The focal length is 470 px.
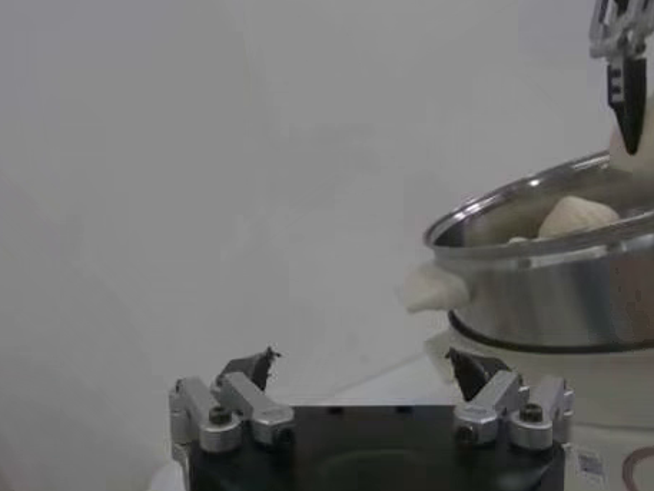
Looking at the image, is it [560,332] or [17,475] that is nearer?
[560,332]

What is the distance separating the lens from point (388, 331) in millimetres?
704

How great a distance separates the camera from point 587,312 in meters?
0.275

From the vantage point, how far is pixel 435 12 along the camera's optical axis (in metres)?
0.649

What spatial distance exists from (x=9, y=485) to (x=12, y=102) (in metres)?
0.518

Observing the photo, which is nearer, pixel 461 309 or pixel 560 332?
pixel 560 332

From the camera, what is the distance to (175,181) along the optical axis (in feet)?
2.070

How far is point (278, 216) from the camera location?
658 millimetres

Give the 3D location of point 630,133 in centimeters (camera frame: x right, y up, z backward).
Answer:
(18.9, 6.9, -28.7)

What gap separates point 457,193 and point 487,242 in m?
0.245

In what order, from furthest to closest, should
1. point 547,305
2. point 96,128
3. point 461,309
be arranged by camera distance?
1. point 96,128
2. point 461,309
3. point 547,305

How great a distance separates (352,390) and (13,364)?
463mm

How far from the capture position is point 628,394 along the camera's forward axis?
0.910ft

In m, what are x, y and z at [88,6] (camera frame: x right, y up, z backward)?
(-0.296, 0.296, -0.588)

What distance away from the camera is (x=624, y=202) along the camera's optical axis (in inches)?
17.59

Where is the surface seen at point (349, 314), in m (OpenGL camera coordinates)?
(0.034, -0.101, -0.692)

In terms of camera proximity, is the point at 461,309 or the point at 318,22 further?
the point at 318,22

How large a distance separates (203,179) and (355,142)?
0.701 ft

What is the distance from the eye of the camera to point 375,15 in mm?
639

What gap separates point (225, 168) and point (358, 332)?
0.302 m

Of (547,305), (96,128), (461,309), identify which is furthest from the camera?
(96,128)

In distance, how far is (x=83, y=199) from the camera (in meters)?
0.617

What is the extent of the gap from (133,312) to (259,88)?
13.71 inches
